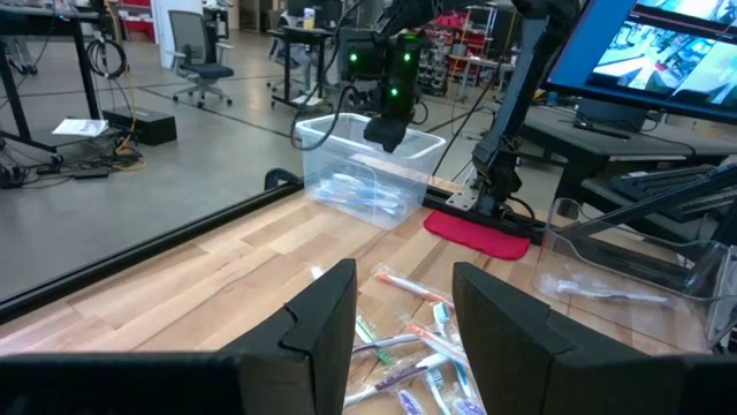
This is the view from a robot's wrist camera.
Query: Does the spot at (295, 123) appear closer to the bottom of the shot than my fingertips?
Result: no
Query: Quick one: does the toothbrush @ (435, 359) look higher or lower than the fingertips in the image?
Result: lower
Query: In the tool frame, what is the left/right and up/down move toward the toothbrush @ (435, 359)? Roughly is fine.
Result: right by 2 inches, down by 9 inches
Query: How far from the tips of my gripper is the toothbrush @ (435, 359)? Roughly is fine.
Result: about 13 inches
